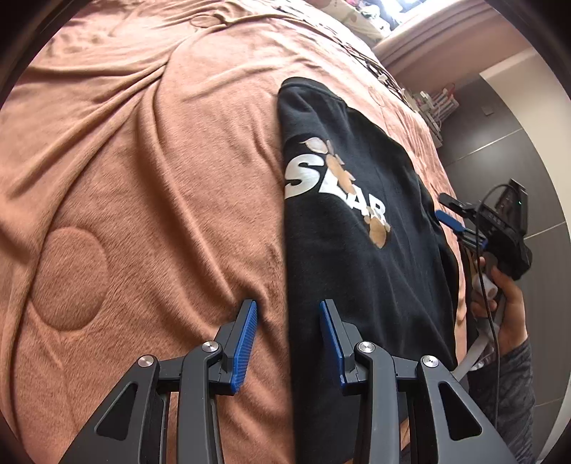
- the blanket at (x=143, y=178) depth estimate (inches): 4
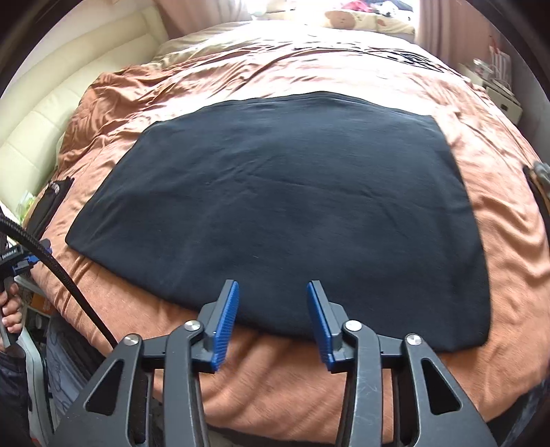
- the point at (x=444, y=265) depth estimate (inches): 6
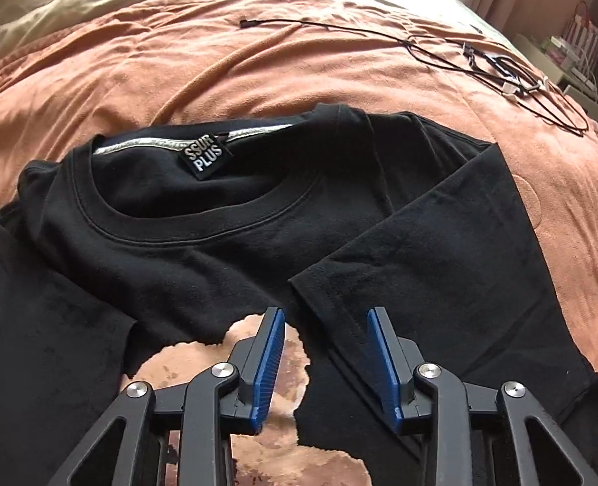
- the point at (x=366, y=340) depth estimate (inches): 6
